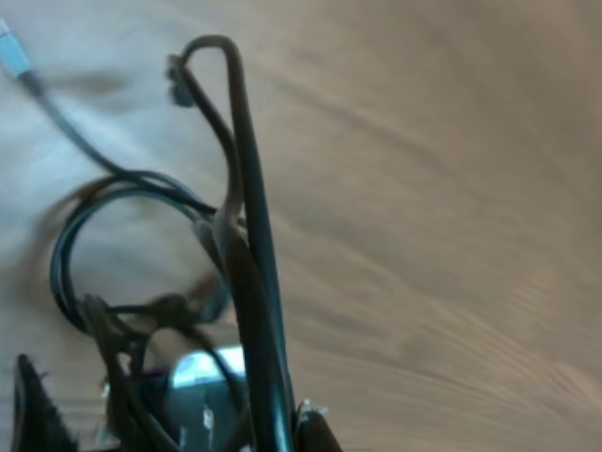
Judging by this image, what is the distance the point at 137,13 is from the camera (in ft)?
1.101

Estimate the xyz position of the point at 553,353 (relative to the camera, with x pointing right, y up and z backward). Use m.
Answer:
(0.332, -0.168, -0.693)

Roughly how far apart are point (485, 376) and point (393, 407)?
0.148 meters

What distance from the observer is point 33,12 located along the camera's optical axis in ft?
0.990

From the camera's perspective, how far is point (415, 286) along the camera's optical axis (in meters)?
0.519

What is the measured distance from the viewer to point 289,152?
41.4 cm

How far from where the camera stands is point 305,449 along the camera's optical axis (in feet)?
0.244

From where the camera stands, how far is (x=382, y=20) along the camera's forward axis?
451mm

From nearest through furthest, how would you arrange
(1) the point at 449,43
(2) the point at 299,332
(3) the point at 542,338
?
(2) the point at 299,332
(1) the point at 449,43
(3) the point at 542,338

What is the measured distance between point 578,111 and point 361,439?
46.0 cm

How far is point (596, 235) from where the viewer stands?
71.0cm

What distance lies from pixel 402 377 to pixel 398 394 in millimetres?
17

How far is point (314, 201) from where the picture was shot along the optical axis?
43.4 centimetres

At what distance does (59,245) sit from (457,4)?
1.332 feet

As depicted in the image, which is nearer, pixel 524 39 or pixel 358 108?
pixel 358 108

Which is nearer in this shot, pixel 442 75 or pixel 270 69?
pixel 270 69

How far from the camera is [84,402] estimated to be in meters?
0.346

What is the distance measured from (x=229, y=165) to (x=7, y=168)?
13.9cm

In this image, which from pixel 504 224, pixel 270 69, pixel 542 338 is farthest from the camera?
pixel 542 338

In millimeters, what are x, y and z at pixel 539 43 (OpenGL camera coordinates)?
(256, 196, -580)

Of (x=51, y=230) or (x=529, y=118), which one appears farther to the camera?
(x=529, y=118)

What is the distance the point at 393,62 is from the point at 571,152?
1.023 feet

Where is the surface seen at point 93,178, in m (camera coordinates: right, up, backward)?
(-0.130, 0.030, -0.332)
